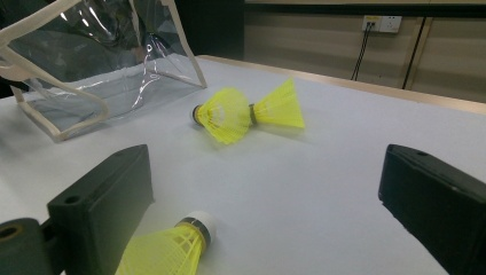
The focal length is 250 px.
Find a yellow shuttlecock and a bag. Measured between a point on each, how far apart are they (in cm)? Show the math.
Yellow shuttlecock: pixel (221, 115), depth ≈ 30.0 cm
Bag: pixel (75, 48), depth ≈ 29.6 cm
Difference across the image ≈ 19.4 cm
Depth difference = 30.0 - 29.6 = 0.4 cm
Distance = sqrt(difference across the image^2 + depth difference^2) = sqrt(19.4^2 + 0.4^2) = 19.4 cm
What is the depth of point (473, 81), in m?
1.167
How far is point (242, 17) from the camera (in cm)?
135.7
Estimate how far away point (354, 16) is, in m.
1.314
